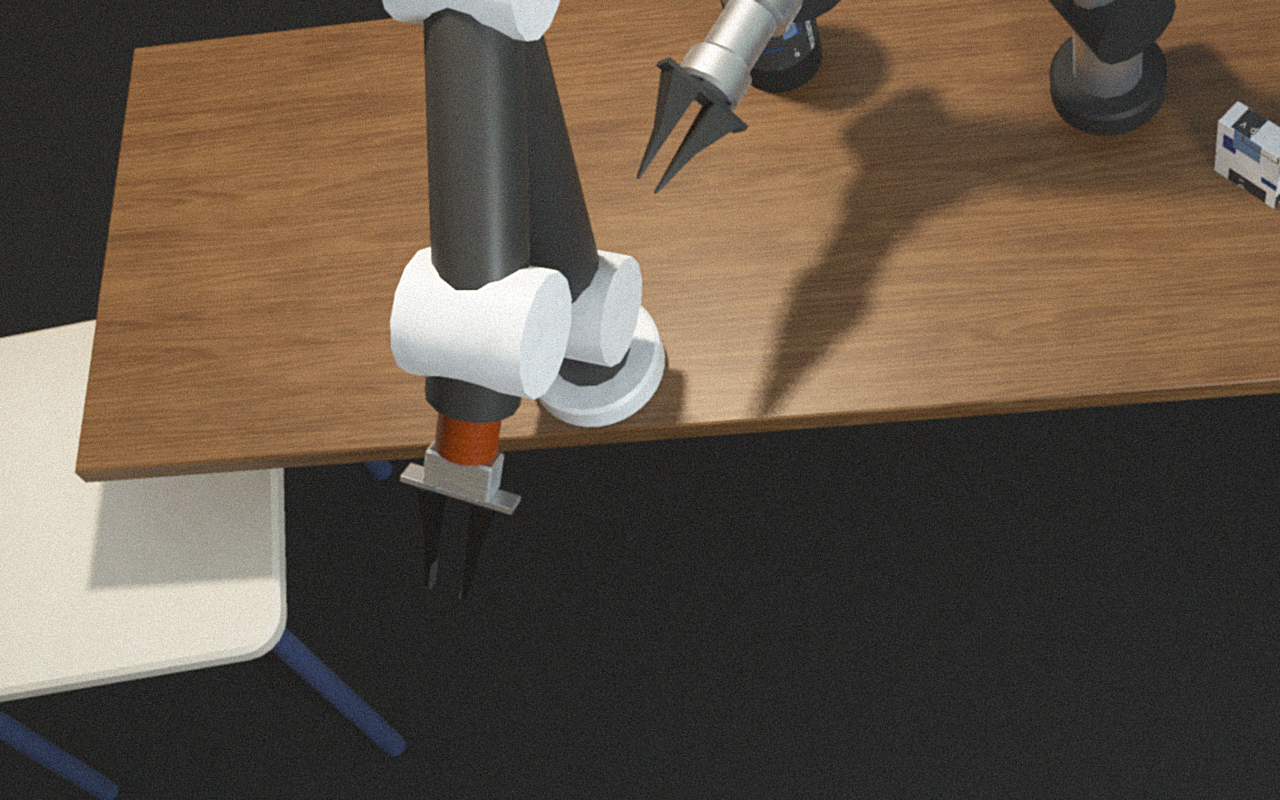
Query: How far is point [373, 637] from where the picture was taken in m? Answer in JSON.
Result: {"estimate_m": 2.66}
Query: Give me the depth of point [494, 9]. [m] Answer in JSON.
Result: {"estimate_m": 1.54}
Query: Please verify whether the lens is less than 6 m from point [715, 661]. Answer in JSON.
Result: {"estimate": true}
Query: I want the one farther from the camera, point [1133, 53] or point [318, 512]. Answer in JSON.
Result: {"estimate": "point [318, 512]"}
Query: How far from the camera would you say point [1276, 201] is in m? Answer in JSON.
Result: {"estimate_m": 1.96}
Query: Now find how far point [494, 9] is from point [1276, 201]. [m] Answer in JSON.
Result: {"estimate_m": 0.82}
Query: How far into the scene is point [706, 134], counting from the camera in m? Answer in JSON.
Result: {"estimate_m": 1.81}
Query: What's the 3D distance point [373, 637] to point [706, 134] in m? Answer in JSON.
Result: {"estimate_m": 1.08}
